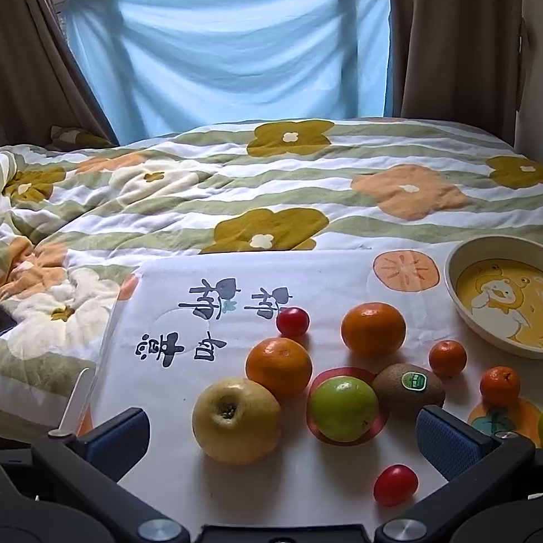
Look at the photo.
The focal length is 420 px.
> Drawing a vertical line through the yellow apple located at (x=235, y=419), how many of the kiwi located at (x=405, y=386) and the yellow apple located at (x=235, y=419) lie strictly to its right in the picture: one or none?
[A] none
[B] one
[B] one
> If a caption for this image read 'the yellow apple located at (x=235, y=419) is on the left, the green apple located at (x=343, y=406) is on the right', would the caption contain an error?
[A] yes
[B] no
[B] no
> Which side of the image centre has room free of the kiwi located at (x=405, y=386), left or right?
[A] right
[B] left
[B] left
